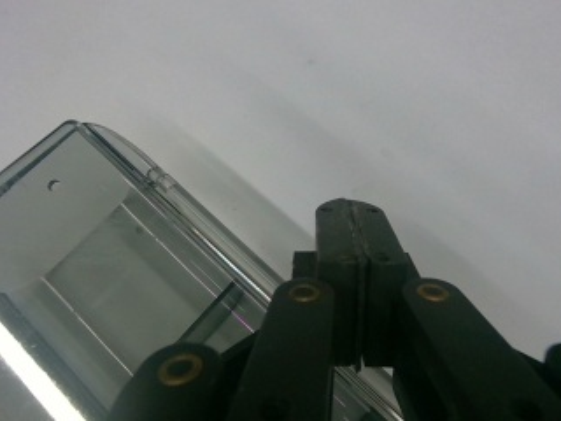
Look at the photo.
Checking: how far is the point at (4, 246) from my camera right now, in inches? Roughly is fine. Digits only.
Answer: 6
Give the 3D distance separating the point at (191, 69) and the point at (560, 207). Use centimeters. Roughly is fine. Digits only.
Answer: 16
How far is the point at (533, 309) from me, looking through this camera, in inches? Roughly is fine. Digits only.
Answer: 5
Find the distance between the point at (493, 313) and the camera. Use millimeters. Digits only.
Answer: 131
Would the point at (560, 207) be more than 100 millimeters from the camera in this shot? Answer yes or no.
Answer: yes
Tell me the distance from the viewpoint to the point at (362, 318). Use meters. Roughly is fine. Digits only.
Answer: 0.08
